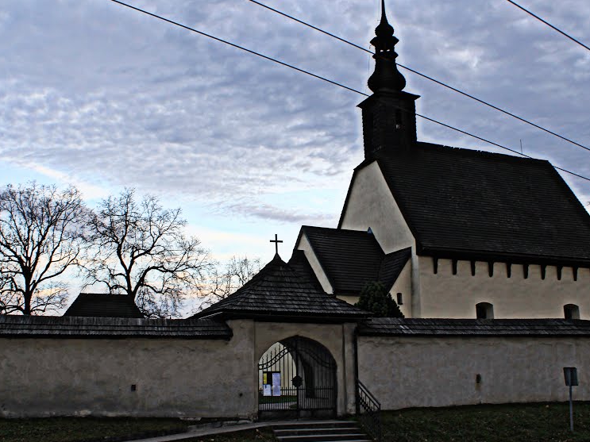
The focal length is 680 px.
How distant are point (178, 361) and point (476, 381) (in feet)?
29.9

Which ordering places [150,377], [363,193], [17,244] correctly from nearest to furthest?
1. [150,377]
2. [363,193]
3. [17,244]

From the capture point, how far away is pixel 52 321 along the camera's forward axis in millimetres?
16574

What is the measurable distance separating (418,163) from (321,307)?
16.7m

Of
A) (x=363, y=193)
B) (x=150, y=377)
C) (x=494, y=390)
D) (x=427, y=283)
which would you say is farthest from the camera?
(x=363, y=193)

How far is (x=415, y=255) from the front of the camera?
28777mm

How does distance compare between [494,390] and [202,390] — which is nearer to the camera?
[202,390]

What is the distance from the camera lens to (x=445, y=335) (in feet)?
65.9

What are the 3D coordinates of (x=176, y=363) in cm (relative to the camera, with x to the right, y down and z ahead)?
(-298, 360, 1712)

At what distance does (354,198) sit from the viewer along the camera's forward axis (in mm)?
34861

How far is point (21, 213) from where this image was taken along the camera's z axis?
4276 centimetres

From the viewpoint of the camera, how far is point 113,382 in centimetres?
1666

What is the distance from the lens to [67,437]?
1461 cm

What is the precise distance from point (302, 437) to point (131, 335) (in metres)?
4.90

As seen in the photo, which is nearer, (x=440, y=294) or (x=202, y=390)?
(x=202, y=390)

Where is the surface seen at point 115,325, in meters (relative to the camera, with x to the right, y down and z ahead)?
(-4.48, 2.62, 16.96)

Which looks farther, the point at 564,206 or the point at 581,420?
the point at 564,206

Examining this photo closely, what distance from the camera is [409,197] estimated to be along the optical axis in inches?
1219

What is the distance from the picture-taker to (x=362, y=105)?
3510cm

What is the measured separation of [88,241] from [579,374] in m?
32.4

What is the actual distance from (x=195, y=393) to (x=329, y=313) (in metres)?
4.08

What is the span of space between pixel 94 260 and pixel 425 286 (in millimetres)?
24165

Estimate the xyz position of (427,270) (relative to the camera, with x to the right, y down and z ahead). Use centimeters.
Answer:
(560, 208, 2887)
